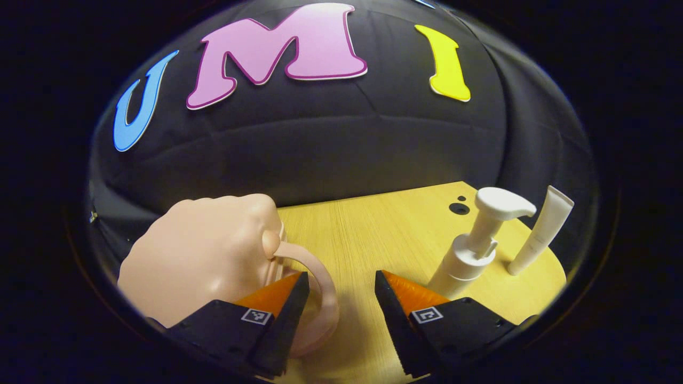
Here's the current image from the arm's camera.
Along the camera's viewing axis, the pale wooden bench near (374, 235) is 30 cm out.
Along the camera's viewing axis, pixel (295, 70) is 23 cm out.
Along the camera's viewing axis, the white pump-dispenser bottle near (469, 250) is 9 cm out.
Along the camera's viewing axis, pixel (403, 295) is 9 cm out.
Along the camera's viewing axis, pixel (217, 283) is 10 cm out.
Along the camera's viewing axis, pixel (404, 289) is 10 cm out.
